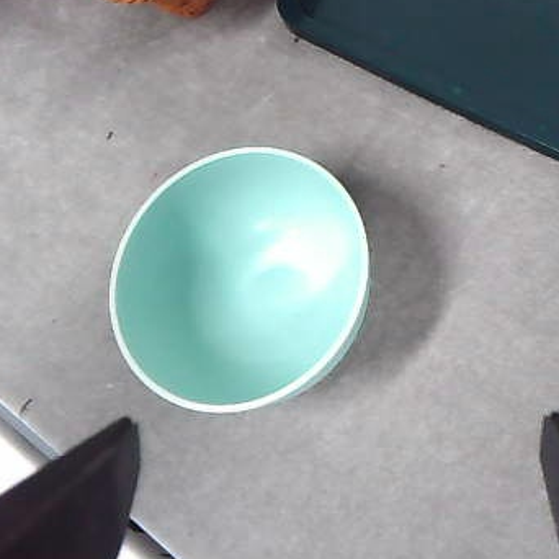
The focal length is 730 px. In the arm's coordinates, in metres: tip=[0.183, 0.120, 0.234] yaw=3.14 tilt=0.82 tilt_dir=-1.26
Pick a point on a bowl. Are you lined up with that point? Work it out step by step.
Bowl: at (241, 277)
Going straight down, the gripper lands at: (492, 522)
Gap right in the picture ≈ -0.115 m
Gap up in the picture ≈ 0.117 m
Picture right, in the arm's axes = (cos(yaw), sin(yaw)) = (cos(3.14), sin(3.14)) = (-1.000, 0.002)
Picture up, in the arm's axes = (-sin(yaw), cos(yaw)) = (-0.002, -1.000)
Move = gap right × picture right + gap up × picture up = -0.115 × (-1.000, 0.002) + 0.117 × (-0.002, -1.000) = (0.115, -0.117) m
New position = tip + move = (0.183, 0.120) + (0.115, -0.117) = (0.298, 0.003) m
Distance to move = √(0.115² + (-0.117)²) = 0.164 m
Lined up (within 0.02 m)? 0.164 ≥ 0.02, so no
